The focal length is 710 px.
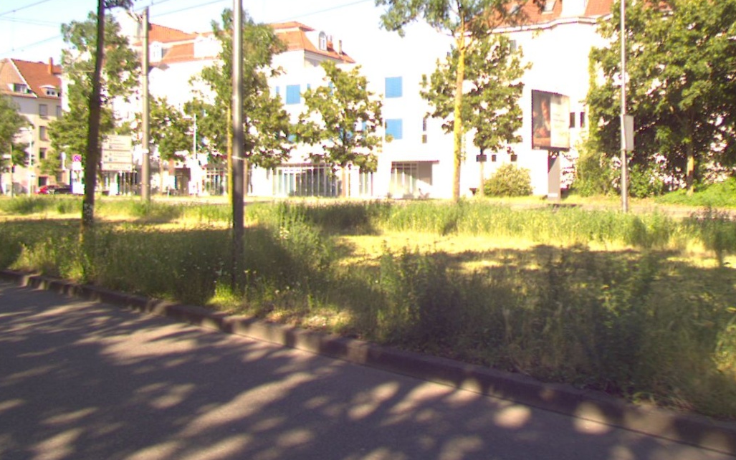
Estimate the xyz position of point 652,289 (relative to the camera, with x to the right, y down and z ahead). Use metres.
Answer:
(3.37, 0.68, 8.25)

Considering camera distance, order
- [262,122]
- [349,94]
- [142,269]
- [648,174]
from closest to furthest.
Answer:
[142,269]
[648,174]
[349,94]
[262,122]

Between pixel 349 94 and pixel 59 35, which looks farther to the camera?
pixel 349 94

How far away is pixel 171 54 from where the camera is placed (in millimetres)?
78786

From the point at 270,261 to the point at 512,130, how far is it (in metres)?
29.6

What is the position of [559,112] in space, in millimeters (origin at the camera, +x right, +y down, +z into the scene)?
(9559, -5680, 34546)

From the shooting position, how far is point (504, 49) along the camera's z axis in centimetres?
3702

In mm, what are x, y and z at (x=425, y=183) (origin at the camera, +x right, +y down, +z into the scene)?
(4825, -3774, 59088)

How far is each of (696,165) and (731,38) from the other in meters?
5.57

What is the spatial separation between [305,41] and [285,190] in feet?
53.5

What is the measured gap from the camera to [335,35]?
73.7 m

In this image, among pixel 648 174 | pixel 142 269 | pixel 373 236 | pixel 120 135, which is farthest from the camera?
pixel 120 135

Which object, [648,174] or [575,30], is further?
[575,30]

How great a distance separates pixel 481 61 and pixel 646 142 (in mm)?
9632

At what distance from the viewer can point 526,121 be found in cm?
3270

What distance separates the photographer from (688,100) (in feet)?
82.5

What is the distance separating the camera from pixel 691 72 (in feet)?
89.8

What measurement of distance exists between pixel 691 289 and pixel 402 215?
33.8 feet

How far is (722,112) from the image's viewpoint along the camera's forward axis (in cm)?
2960

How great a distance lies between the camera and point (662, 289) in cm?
824

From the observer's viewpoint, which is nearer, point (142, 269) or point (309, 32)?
point (142, 269)

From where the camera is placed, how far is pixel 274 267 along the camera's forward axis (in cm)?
793

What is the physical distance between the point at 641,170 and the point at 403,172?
1080 inches
